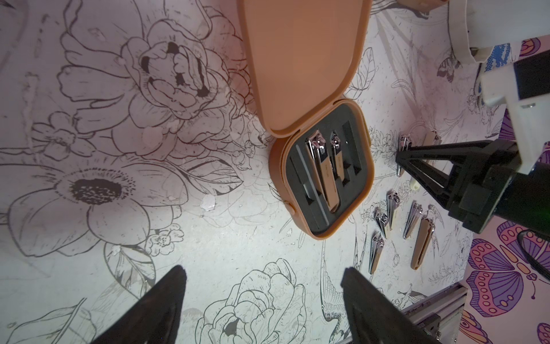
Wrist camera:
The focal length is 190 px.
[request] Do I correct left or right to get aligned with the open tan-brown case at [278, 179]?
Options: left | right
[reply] right
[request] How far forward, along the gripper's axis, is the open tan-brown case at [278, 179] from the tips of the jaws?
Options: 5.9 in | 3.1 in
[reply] 3.1 in
